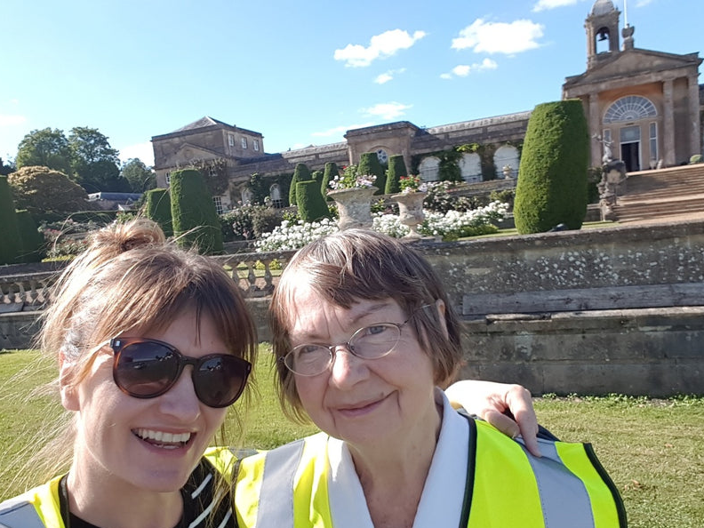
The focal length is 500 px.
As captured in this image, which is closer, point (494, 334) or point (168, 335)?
point (168, 335)

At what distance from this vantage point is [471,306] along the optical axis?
6312 millimetres

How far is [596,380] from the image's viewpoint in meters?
4.96

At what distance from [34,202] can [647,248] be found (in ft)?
147

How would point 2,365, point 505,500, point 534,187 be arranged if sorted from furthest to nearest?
point 534,187
point 2,365
point 505,500

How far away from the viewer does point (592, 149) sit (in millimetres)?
29664

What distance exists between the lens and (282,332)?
1.45 meters

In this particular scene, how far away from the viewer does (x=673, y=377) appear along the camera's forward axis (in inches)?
186

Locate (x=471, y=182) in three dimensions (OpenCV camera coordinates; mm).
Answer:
(7314, -4961, 31503)

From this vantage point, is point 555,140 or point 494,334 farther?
point 555,140

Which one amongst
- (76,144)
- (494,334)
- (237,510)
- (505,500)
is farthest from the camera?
(76,144)

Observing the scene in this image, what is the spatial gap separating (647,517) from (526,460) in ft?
7.35

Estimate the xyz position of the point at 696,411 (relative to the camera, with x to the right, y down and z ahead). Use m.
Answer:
(2.96, 1.27, 4.39)

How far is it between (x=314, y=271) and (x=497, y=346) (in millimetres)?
4294

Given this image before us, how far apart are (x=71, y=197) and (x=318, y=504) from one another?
47.1 m

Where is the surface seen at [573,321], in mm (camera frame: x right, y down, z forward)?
(2146, 562, 4948)

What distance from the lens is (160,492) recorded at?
1.28 metres

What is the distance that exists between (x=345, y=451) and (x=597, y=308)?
5.25m

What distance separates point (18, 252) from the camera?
2124 cm

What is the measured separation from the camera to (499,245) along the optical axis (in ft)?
20.5

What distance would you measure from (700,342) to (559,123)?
1072cm

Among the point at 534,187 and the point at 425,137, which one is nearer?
the point at 534,187

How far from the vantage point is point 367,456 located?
4.48 ft
